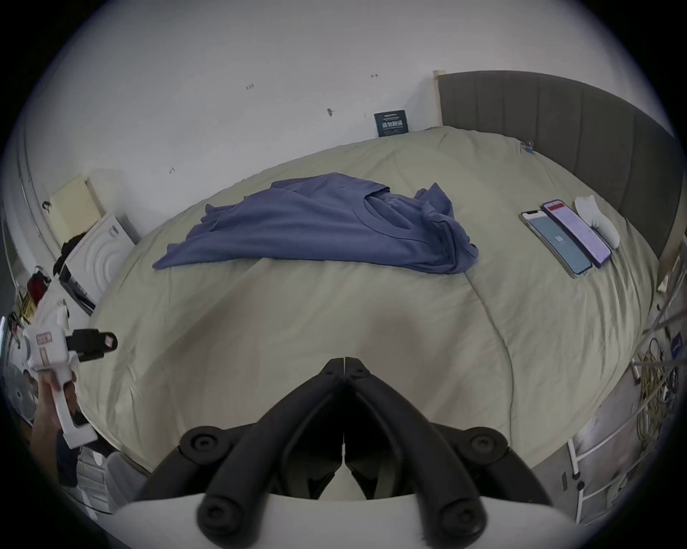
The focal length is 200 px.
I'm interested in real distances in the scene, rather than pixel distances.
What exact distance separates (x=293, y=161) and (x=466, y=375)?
3.413ft

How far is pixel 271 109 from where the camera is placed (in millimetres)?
757

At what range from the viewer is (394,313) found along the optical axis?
19.9cm

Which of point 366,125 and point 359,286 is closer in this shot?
point 359,286

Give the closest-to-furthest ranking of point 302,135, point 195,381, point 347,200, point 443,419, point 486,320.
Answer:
point 443,419
point 486,320
point 195,381
point 347,200
point 302,135

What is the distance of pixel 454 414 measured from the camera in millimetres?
121

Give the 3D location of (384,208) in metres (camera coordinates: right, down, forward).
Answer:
(0.059, -0.095, 0.276)

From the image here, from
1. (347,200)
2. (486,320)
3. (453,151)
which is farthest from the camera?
(453,151)

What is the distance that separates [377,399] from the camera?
0.226ft

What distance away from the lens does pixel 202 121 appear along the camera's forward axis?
2.288 ft

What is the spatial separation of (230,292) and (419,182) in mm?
399

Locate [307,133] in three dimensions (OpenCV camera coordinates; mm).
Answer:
(-188, -731, 873)

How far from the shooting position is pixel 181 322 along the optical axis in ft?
0.852

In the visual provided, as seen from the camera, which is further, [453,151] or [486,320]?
[453,151]

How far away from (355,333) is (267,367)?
0.322 feet

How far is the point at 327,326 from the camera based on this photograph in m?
0.207

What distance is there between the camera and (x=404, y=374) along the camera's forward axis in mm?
156

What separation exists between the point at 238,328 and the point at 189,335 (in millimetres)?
99

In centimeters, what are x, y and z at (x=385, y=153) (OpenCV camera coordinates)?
(13.2, -38.0, 55.4)

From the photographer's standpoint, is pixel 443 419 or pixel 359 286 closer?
pixel 443 419

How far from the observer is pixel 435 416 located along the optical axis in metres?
0.125

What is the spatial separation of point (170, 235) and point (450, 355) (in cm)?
97.2

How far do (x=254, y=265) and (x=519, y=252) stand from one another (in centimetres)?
38.8
